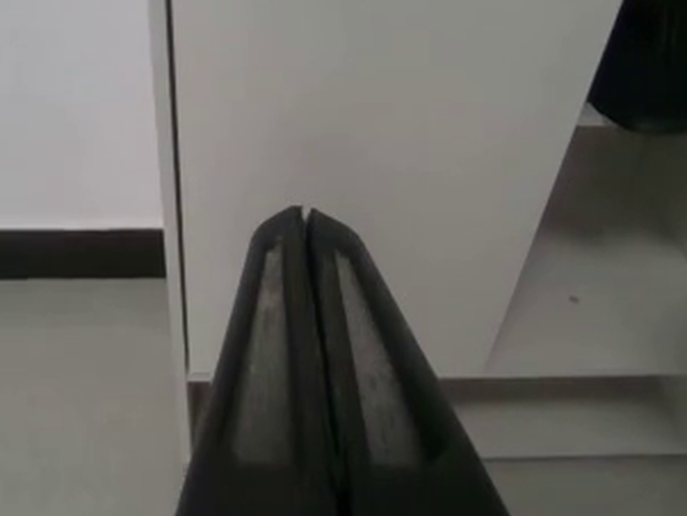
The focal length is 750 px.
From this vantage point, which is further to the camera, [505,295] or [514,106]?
[505,295]

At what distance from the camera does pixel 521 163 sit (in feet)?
1.656

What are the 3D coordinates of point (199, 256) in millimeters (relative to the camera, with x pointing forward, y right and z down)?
(509, -100, -1)

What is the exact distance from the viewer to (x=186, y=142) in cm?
44.5

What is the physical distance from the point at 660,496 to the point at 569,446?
0.322ft

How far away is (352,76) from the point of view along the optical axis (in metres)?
0.438

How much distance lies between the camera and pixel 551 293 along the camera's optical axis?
76.6cm

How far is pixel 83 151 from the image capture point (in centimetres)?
77.7

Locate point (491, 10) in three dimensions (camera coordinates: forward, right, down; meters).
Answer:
(0.426, 0.080, -0.136)

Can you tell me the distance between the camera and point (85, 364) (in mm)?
789

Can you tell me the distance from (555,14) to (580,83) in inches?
2.04

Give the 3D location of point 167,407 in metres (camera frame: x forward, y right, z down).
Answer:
(0.765, -0.184, 0.156)

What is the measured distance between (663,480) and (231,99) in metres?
0.614

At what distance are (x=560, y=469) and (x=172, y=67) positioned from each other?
583mm

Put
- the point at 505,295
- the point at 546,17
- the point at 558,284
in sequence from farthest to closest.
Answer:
the point at 558,284 > the point at 505,295 > the point at 546,17

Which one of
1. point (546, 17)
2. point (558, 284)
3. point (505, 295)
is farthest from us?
point (558, 284)

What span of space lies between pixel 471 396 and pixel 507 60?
42.9 centimetres

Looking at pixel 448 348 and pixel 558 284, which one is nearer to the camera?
pixel 448 348

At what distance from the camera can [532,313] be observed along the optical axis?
2.443 ft

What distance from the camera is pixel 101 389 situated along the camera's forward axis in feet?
2.532

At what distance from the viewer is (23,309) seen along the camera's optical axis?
832mm

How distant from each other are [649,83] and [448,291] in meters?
0.219
